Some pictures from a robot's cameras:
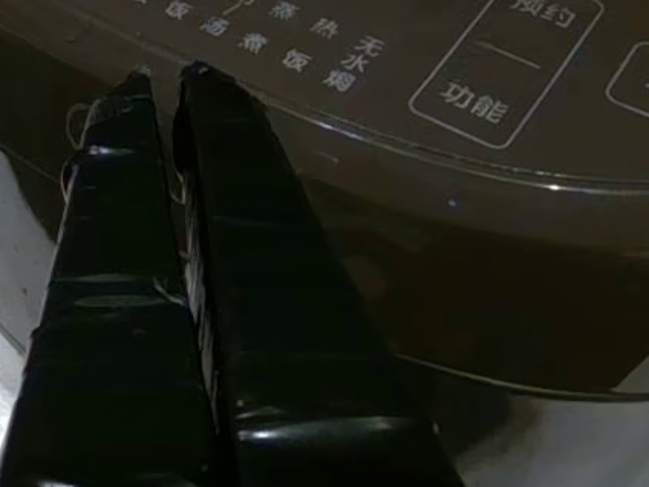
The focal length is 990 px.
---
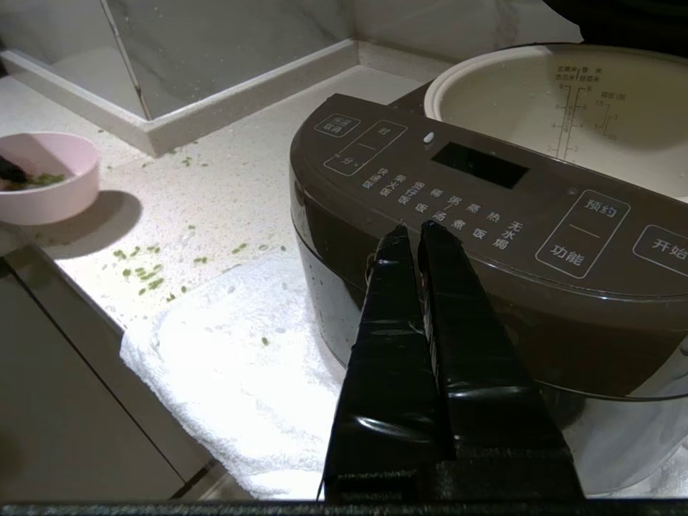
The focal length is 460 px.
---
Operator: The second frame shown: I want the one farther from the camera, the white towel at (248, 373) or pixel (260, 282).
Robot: Pixel (260, 282), I'd say.
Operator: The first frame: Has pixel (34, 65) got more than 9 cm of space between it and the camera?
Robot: yes
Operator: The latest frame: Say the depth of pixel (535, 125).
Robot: Depth: 40.5 cm.
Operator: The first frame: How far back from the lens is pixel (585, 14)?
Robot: About 19.8 cm from the camera.
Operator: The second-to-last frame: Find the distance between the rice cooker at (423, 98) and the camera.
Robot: Looks like 18.3 cm.
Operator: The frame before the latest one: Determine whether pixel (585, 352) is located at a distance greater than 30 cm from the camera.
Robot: no
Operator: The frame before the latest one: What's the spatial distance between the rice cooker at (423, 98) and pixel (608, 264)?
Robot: It's about 4.1 cm.
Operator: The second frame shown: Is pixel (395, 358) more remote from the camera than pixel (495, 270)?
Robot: no
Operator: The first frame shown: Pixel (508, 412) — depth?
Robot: Maybe 19.8 cm.
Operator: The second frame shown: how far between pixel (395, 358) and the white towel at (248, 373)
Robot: That's roughly 29.0 cm.
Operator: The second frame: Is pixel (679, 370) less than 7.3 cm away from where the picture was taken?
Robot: no
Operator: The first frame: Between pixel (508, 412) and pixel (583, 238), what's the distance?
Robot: About 4.1 cm.
